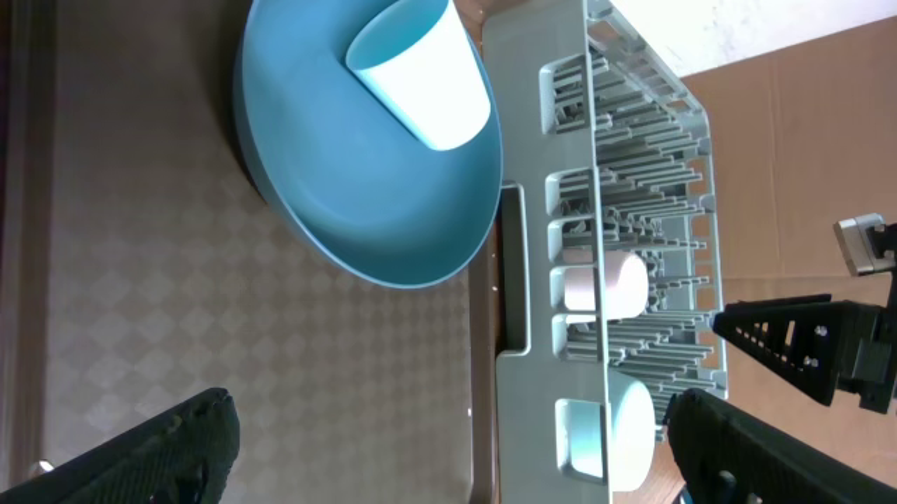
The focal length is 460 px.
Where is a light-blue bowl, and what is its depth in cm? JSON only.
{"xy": [387, 200], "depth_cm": 32.1}
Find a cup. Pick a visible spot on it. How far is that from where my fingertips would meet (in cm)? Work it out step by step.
Where the fingertips would meet: at (447, 413), depth: about 9.5 cm
Cup: at (409, 56), depth: about 26.9 cm
Forward = object depth - fingertip depth = 26.9 - 9.5 = 17.4 cm
Right of the fingertips: about -2.4 cm
Down from the fingertips: about -15.0 cm
Total distance = sqrt(forward^2 + right^2 + down^2) = sqrt(17.4^2 + (-2.4)^2 + (-15.0)^2) = 23.1 cm
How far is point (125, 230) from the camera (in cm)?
20.3
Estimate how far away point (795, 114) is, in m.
0.80
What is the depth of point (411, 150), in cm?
33.9
